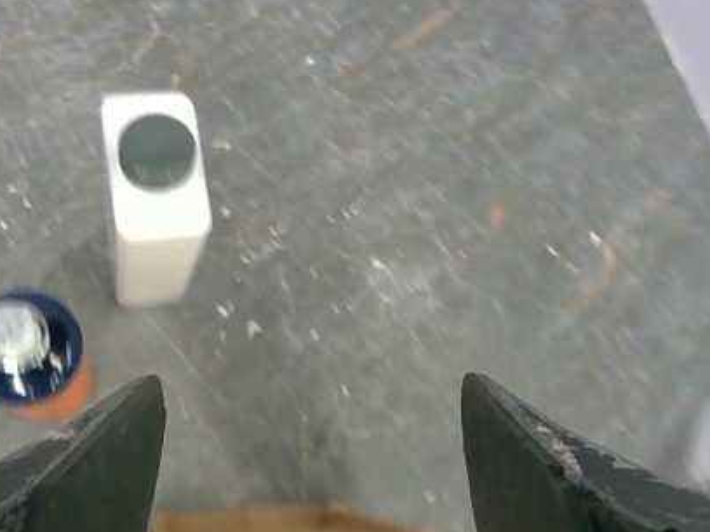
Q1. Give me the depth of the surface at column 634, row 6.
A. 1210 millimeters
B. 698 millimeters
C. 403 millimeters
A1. B

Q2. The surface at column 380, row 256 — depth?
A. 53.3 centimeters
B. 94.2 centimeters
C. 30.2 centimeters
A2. A

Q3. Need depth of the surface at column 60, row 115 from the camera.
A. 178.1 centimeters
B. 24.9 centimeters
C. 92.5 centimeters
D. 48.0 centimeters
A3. D

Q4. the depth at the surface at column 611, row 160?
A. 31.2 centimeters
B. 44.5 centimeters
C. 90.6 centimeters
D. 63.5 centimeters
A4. D

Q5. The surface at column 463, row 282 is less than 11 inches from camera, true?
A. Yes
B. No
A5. B

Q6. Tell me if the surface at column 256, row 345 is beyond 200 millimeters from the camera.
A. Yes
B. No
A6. A

